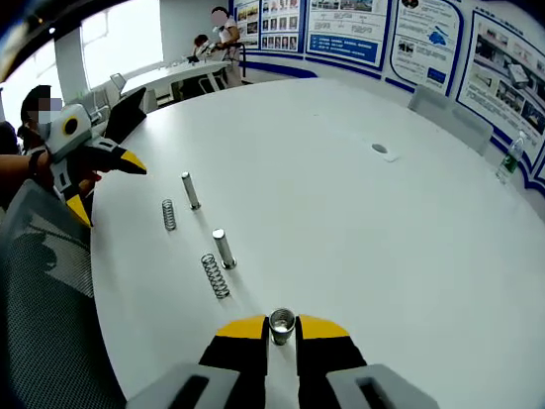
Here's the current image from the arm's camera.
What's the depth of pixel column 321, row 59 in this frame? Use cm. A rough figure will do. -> Around 219 cm
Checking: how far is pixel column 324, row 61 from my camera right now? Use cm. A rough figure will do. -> Around 217 cm
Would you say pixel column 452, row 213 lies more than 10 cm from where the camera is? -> Yes
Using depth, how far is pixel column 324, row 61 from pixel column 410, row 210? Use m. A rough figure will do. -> Around 2.68 m
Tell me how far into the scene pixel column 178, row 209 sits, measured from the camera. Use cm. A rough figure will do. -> Around 29 cm
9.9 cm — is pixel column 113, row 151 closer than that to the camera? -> No
